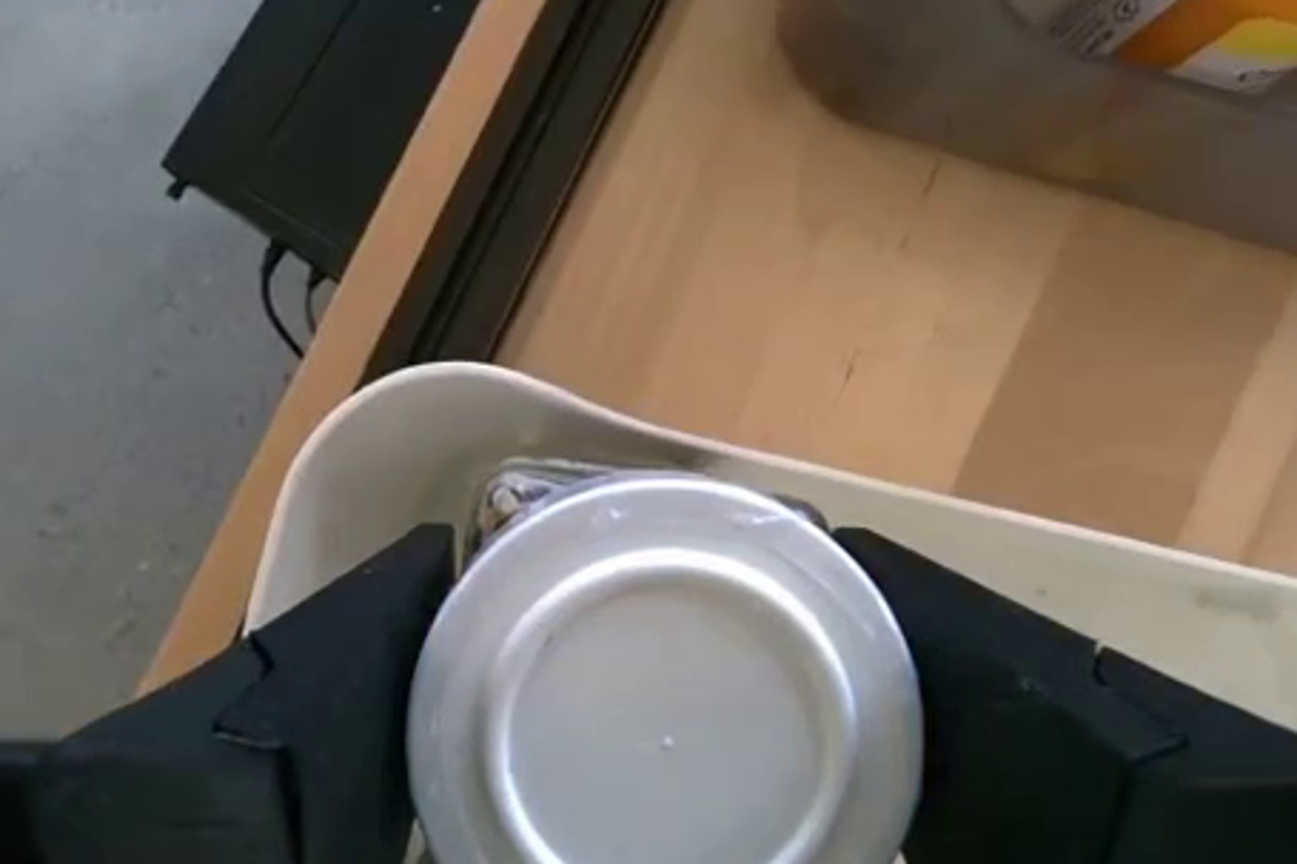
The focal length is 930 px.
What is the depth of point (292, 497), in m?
0.118
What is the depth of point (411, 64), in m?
0.563
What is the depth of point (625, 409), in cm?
19.8
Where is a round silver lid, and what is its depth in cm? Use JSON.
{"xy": [662, 739], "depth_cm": 7.6}
